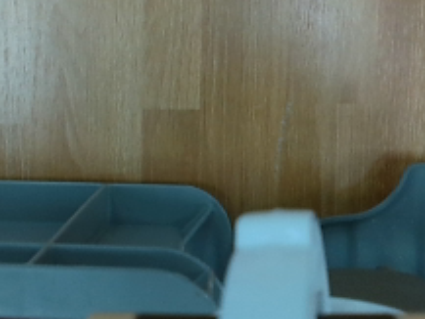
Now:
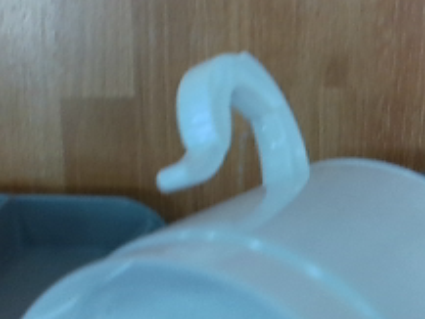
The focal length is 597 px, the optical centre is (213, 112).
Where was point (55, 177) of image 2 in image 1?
[134, 172]
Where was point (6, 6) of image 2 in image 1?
[108, 40]
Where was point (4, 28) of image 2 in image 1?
[105, 55]
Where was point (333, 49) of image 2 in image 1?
[348, 75]
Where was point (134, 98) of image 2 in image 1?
[199, 110]
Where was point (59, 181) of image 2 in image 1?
[137, 175]
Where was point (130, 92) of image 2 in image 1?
[196, 106]
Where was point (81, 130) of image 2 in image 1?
[158, 133]
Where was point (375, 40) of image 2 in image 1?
[377, 68]
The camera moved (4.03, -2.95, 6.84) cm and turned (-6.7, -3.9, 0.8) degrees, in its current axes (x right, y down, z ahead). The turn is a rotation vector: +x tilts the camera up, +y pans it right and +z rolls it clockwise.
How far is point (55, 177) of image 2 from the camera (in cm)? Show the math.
Same point in image 1: (134, 172)
Lens distortion: small
Corrected for the turn = (134, 172) rotated by (6.7, 3.9, -0.8) degrees = (176, 103)
Parallax in x = 176 - 55 = 121 px
Pixels from centre = 176 - 213 = -37 px
Depth = (focal length × move right - pixels from centre × move ahead) / parallax = (597 × 4.03 - (-37) × 6.84) / 121 = (2405.91 - (-253.08)) / 121 = 2658.99 / 121 = 22.0 cm
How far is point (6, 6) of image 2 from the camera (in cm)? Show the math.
Same point in image 1: (108, 40)
Lens distortion: small
Corrected for the turn = (108, 40) rotated by (6.7, 3.9, -0.8) degrees = (146, -30)
Parallax in x = 146 - 6 = 140 px
Pixels from centre = 146 - 213 = -67 px
Depth = (focal length × move right - pixels from centre × move ahead) / parallax = (597 × 4.03 - (-67) × 6.84) / 140 = (2405.91 - (-458.28)) / 140 = 2864.19 / 140 = 20.5 cm
